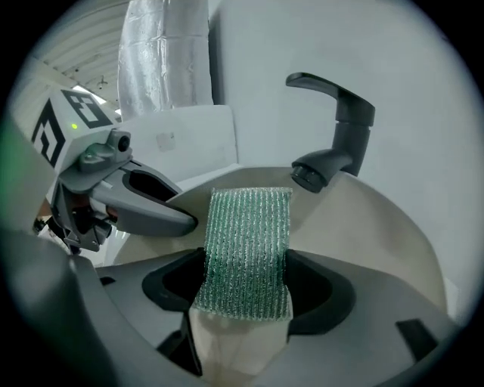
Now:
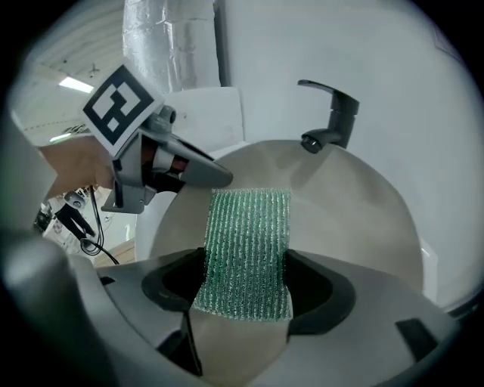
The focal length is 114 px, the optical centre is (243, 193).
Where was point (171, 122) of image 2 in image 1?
[122, 149]
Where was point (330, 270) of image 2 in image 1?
on the gripper
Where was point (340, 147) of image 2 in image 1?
[351, 174]
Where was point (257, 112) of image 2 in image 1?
[250, 131]
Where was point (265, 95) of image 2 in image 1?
[258, 112]
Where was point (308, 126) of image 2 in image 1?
[305, 146]
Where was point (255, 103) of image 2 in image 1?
[247, 121]
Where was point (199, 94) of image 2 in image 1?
[188, 113]
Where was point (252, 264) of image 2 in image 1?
on the gripper
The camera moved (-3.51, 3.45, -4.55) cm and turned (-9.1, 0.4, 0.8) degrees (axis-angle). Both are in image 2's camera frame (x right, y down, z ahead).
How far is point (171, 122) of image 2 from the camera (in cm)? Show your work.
Match in image 1: (122, 149)
Lens distortion: too large to triangulate
Depth by eye ≈ 11.5 cm
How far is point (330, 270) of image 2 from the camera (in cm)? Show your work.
Match in image 1: it moves with the camera, so can't triangulate
Depth by eye ≈ 4.1 cm
